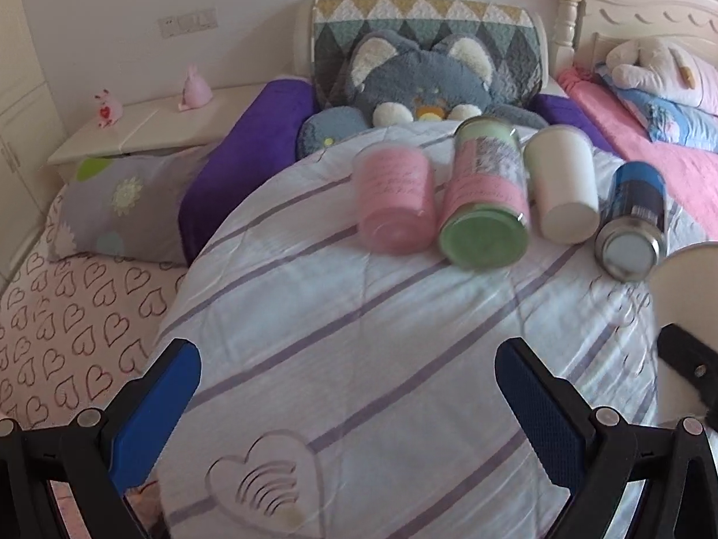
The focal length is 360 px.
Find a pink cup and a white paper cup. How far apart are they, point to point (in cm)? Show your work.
Pink cup: at (393, 175), depth ≈ 24.9 cm
White paper cup: at (560, 156), depth ≈ 25.3 cm
Difference across the image ≈ 14.7 cm
Depth difference = 25.3 − 24.9 = 0.4 cm
Distance = √(difference across the image² + depth difference²) = √(14.7² + 0.4²) = 14.7 cm
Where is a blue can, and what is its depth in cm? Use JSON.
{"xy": [630, 245], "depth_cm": 20.4}
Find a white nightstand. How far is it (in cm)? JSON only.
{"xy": [152, 125], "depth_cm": 107.3}
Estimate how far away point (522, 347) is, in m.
0.10
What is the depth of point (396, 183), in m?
0.24
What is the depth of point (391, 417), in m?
0.18
